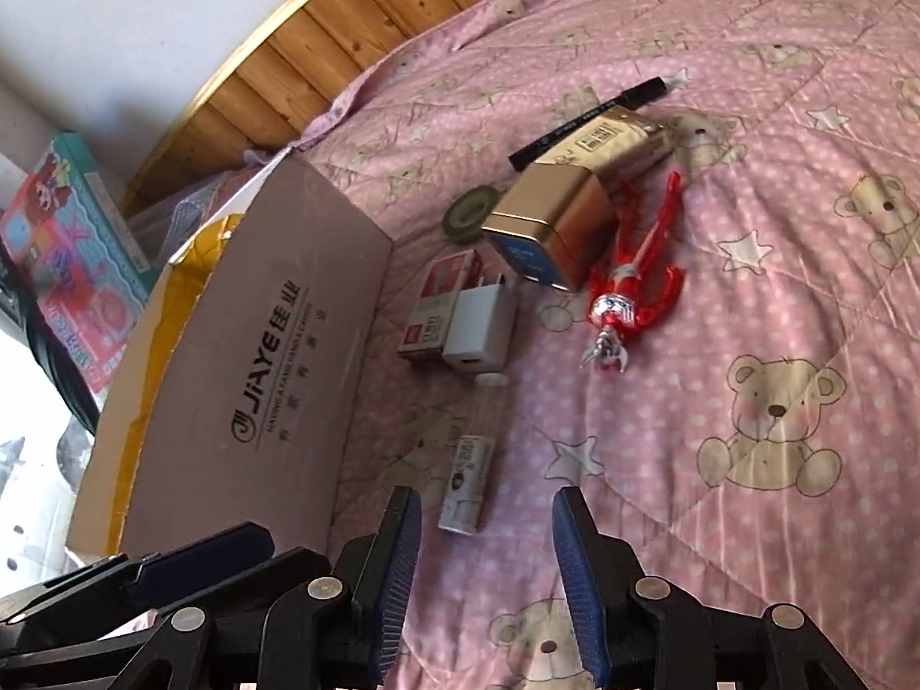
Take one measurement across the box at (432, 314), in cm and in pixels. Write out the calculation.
Real size ≈ 7.5 cm
Edge pixels: (411, 360), (463, 252)
Size in pixels = √((463 - 411)² + (360 - 252)²) = 120 px
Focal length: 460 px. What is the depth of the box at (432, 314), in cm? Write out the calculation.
Distance from the camera = focal length · real size / size in pixels = 460 · 7.5 / 120 = 28.8 cm
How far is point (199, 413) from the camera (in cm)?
20.3
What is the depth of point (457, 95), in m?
0.451
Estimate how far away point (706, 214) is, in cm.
21.1
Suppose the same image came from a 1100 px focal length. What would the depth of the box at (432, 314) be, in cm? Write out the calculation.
Distance from the camera = focal length · real size / size in pixels = 1100 · 7.5 / 120 = 68.8 cm
